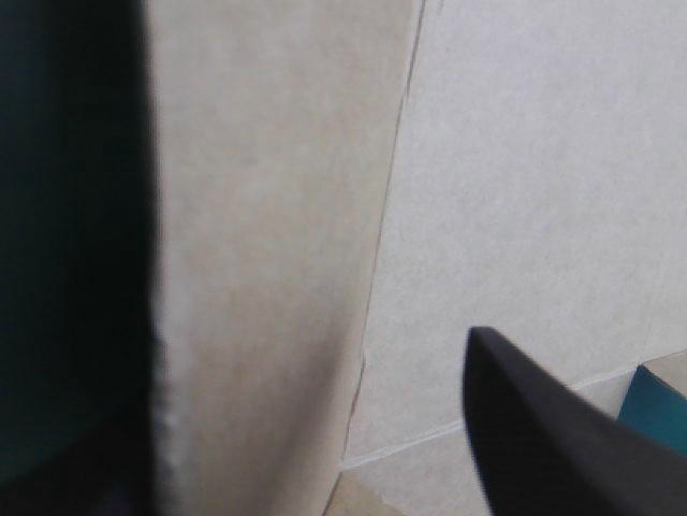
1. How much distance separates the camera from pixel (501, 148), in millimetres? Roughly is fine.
177 mm.
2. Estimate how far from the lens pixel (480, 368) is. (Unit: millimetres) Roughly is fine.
106 mm.
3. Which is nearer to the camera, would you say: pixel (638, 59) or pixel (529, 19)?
Pixel (529, 19).
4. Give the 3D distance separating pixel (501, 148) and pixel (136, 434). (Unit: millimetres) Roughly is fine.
141 mm.
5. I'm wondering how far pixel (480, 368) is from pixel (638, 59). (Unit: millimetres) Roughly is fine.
155 mm.
